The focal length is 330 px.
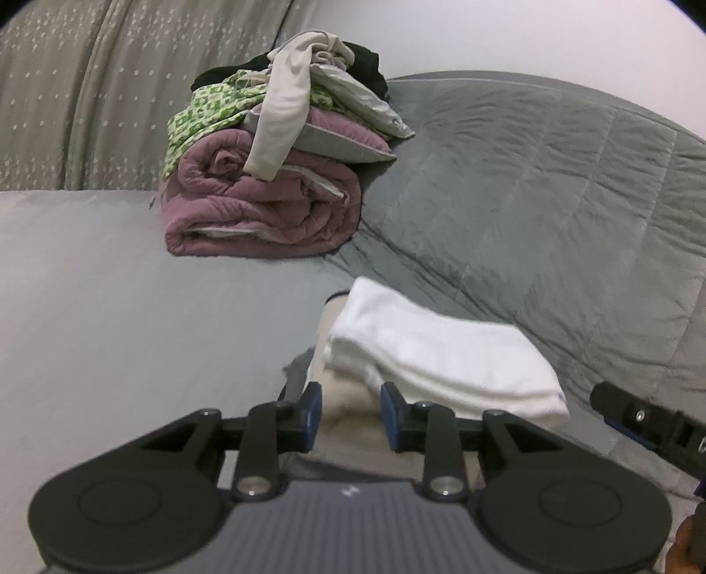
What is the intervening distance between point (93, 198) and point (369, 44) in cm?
134.3

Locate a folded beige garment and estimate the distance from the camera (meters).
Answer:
(349, 398), 0.225 meters

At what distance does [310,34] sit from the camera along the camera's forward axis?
62.3cm

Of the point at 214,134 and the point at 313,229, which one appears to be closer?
the point at 214,134

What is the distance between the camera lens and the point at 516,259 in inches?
21.50

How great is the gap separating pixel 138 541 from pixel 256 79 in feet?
3.222

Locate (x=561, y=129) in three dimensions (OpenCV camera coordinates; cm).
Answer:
(43.8, -37.7, 50.3)

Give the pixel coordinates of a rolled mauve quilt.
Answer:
(265, 212)

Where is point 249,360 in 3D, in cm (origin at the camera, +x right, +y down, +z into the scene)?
(-14.6, 7.1, 45.7)

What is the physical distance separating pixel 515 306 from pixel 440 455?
536mm

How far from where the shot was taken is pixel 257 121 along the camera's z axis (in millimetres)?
645

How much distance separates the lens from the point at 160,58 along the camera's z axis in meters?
1.375

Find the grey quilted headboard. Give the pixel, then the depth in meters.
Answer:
[552,186], 0.516 meters

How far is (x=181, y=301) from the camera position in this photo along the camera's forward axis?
0.531 meters

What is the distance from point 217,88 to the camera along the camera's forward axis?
2.641ft

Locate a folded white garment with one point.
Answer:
[441, 353]

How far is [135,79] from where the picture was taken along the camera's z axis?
136.6 centimetres

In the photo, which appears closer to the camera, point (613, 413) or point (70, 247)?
point (613, 413)

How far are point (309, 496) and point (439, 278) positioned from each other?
661 mm

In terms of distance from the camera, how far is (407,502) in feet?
0.184
